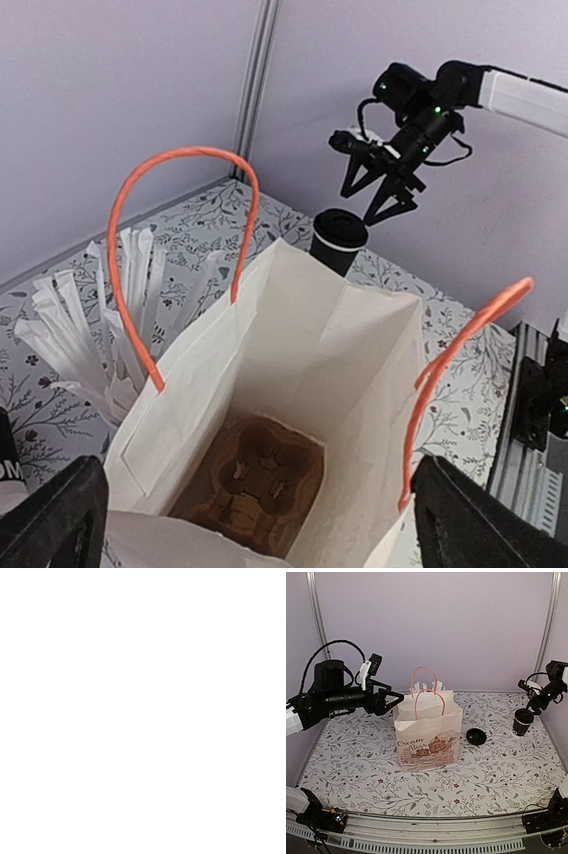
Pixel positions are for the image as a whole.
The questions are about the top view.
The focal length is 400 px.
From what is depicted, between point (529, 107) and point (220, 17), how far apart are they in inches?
21.44

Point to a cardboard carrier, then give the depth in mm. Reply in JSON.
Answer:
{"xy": [257, 473], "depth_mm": 398}

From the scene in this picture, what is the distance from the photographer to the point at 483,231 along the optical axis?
719 millimetres

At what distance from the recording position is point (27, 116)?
42.7 cm

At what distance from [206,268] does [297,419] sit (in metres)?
0.175

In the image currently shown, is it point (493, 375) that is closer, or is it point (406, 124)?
point (406, 124)

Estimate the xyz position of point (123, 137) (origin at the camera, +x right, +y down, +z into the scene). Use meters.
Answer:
(-0.262, -0.242, 0.599)

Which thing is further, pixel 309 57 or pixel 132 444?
pixel 309 57

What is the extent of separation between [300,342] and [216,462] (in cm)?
16.7

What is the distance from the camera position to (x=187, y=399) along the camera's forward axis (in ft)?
0.684

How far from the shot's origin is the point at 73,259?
0.585m

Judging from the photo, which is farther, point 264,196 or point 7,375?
point 264,196

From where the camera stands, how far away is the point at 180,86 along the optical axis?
64.4 cm

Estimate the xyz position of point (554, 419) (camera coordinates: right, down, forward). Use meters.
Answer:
(0.457, 0.227, 0.551)

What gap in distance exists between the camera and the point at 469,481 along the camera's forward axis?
7.7 centimetres

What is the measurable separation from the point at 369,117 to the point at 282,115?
200 millimetres

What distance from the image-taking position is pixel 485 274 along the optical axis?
754 mm

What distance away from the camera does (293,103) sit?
80.5 centimetres
